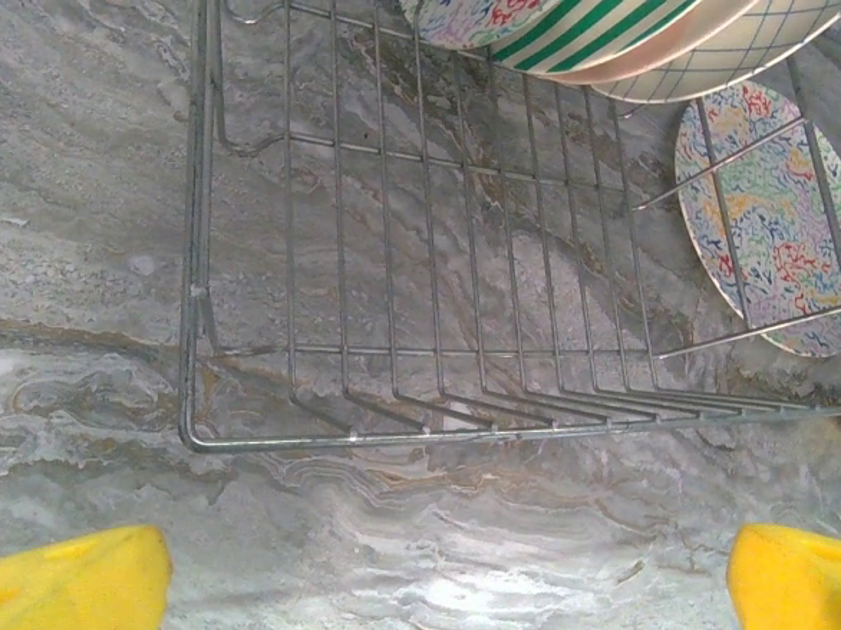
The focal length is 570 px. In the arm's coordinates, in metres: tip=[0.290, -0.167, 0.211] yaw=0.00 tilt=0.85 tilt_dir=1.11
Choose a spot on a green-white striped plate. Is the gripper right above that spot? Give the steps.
Green-white striped plate: pixel (590, 30)
Going straight down, the gripper lands at: (262, 529)
Offset right in the image ~ 0.134 m
Offset up in the image ~ 0.257 m
Image right, in the arm's axes = (cos(yaw), sin(yaw)) = (cos(0.00), sin(0.00)) = (1.000, 0.000)
Image up, in the arm's axes = (-sin(yaw), cos(yaw)) = (0.000, 1.000)
Move = offset right * image right + offset up * image up = 0.134 * (1.000, 0.000) + 0.257 * (0.000, 1.000) = (0.134, 0.257) m
Target = tip + move = (0.290, -0.167) + (0.134, 0.257) = (0.424, 0.090) m
Length of the move = sqrt(0.134**2 + 0.257**2) = 0.290 m
Lined up (within 0.02 m)? 0.290 >= 0.02, so no
